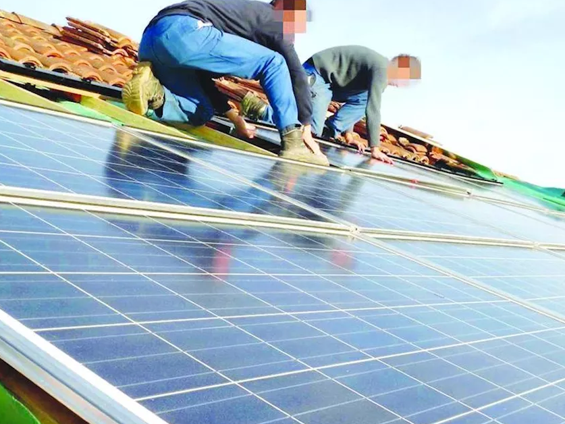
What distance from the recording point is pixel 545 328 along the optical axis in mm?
3477

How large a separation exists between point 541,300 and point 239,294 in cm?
225

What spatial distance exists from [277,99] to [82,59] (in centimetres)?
379

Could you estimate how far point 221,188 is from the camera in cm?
440

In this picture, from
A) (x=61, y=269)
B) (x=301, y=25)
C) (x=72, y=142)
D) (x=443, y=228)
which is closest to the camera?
(x=61, y=269)

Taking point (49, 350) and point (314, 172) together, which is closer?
point (49, 350)

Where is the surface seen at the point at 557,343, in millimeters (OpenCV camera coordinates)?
(1205, 577, 3255)

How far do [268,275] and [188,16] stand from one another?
390cm

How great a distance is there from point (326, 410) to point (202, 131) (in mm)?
5822

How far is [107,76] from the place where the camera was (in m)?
9.13

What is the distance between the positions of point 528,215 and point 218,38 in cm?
458

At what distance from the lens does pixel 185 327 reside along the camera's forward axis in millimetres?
2147

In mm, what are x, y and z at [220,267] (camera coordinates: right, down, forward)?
(-238, 211, 2863)

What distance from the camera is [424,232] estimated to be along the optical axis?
512cm

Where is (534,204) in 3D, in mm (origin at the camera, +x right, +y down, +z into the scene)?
(4001, -122, 11849)

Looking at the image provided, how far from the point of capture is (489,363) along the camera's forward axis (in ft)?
8.88

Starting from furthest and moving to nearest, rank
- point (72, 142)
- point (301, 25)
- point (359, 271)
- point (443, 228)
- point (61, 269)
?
1. point (301, 25)
2. point (443, 228)
3. point (72, 142)
4. point (359, 271)
5. point (61, 269)

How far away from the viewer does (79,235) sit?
264 cm

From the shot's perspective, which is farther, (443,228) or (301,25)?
(301,25)

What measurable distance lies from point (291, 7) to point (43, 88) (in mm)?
2405

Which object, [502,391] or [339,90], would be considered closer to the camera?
[502,391]

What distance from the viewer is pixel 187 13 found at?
6.31 metres

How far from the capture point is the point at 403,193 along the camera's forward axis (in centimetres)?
686
